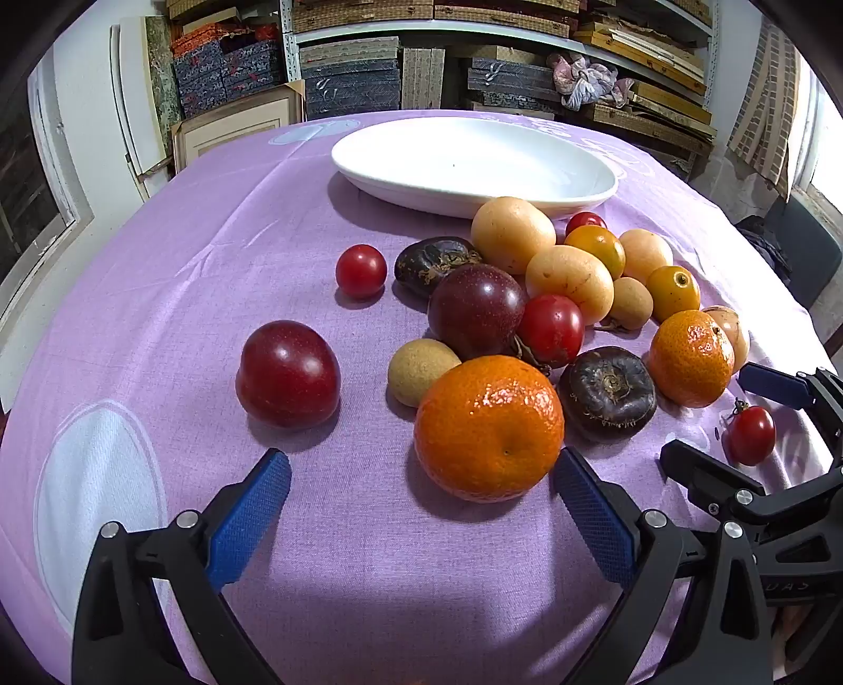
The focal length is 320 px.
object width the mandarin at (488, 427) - 4.4 centimeters.
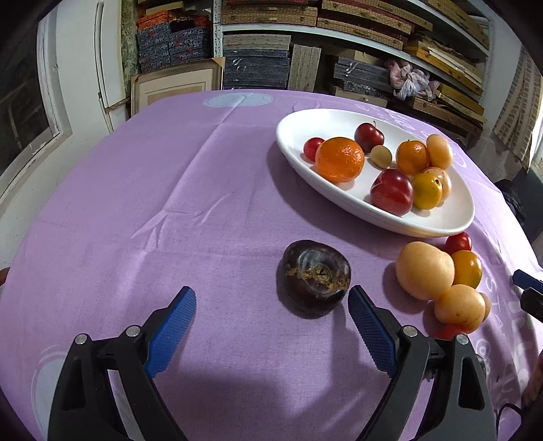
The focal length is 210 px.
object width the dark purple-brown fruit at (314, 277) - 4.3 centimeters.
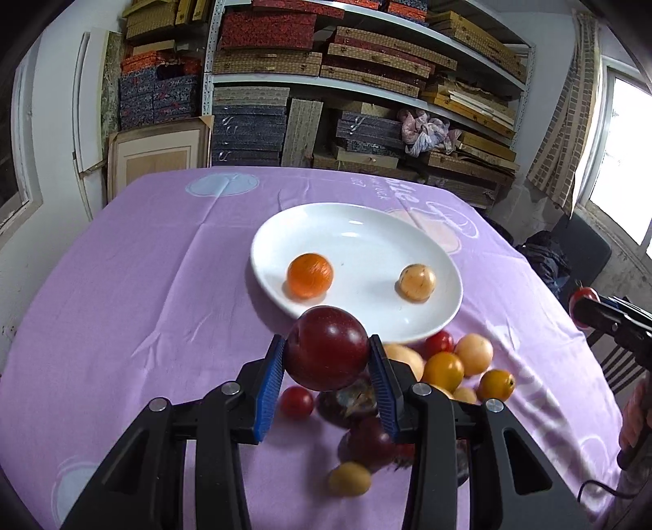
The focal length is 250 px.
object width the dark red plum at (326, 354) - 3.6 centimeters.
